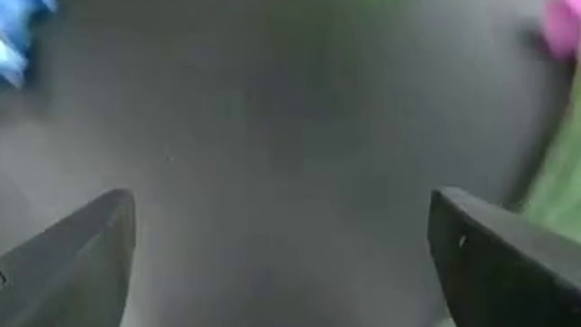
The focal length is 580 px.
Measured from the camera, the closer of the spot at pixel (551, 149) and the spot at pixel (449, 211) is the spot at pixel (449, 211).
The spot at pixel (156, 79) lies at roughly 28 centimetres from the camera.
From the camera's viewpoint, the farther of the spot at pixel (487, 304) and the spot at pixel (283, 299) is the spot at pixel (283, 299).
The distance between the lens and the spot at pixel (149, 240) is 26 centimetres.
